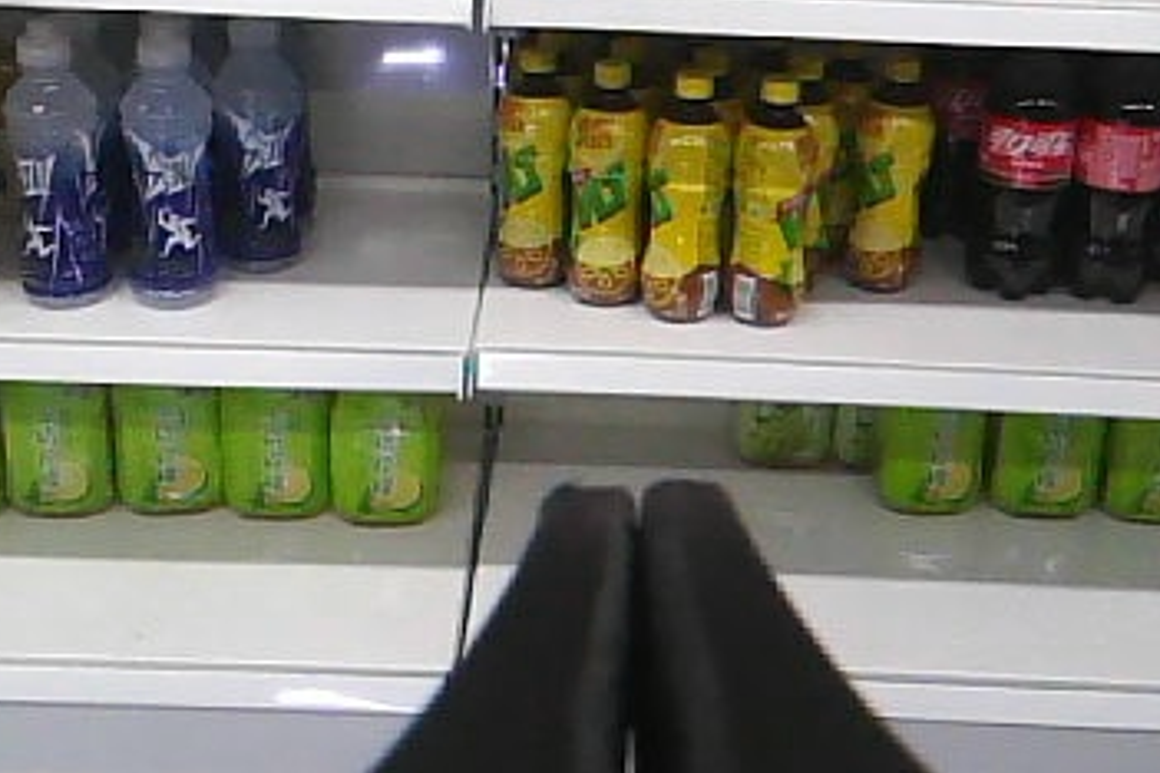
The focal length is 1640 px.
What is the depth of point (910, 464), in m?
1.534
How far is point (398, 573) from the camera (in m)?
1.444
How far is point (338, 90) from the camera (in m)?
1.578
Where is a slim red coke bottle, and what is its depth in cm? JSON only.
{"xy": [1026, 130], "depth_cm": 135.6}
